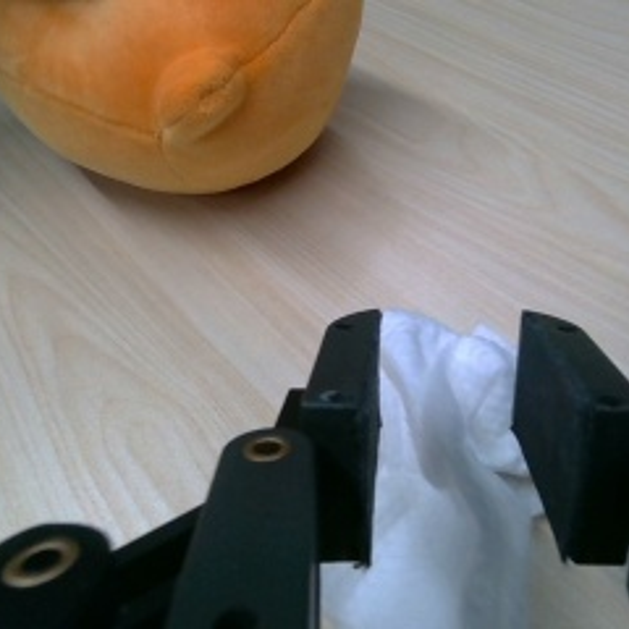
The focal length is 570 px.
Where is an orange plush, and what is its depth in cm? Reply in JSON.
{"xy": [174, 90], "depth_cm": 17.6}
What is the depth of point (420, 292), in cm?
19.7
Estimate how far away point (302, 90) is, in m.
0.194
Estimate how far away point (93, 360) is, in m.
0.190
